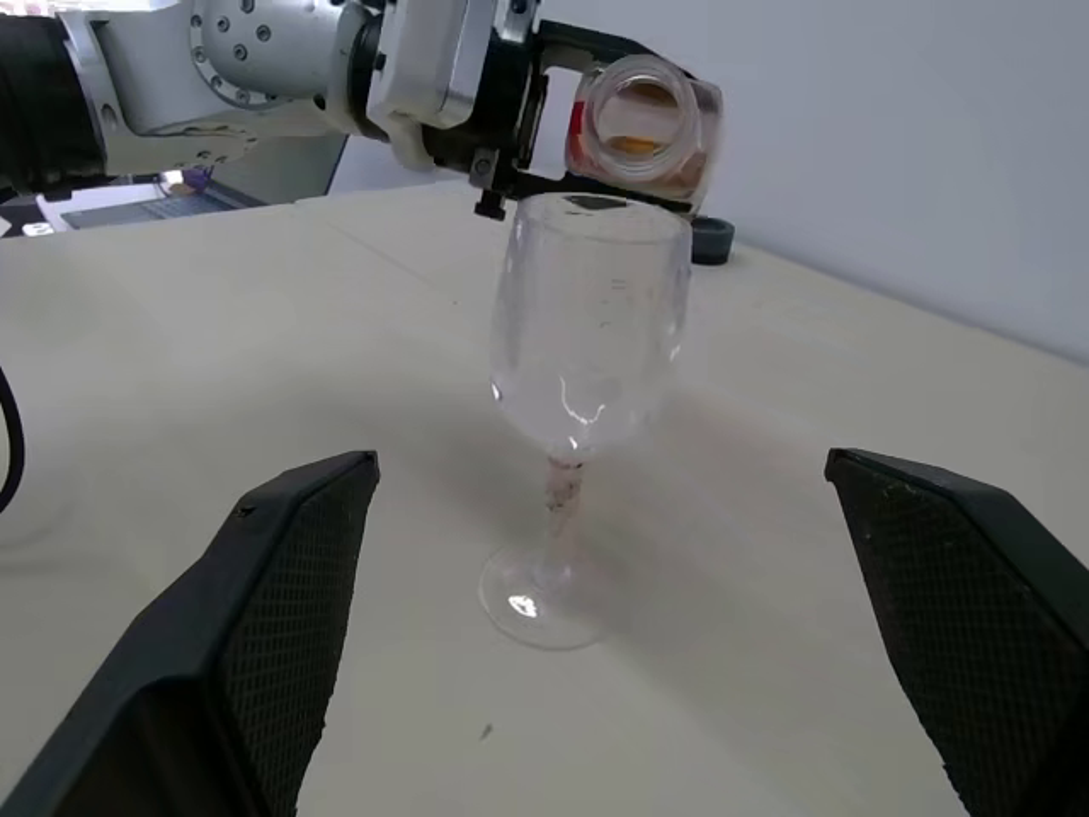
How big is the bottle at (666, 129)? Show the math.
Physical span: about 5.3 cm
Endpoints: (575, 105), (717, 143)
Span in the image = sqrt((717 - 575)^2 + (143 - 105)^2) = 147 px
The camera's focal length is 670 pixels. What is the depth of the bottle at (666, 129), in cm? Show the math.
Depth = focal length * physical span / span in the image = 670 * 5.3 / 147 = 24.2 cm
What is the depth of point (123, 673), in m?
0.057
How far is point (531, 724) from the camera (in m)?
0.250
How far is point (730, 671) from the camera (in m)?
0.280
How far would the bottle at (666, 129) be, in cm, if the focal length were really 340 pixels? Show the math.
Depth = focal length * physical span / span in the image = 340 * 5.3 / 147 = 12.3 cm
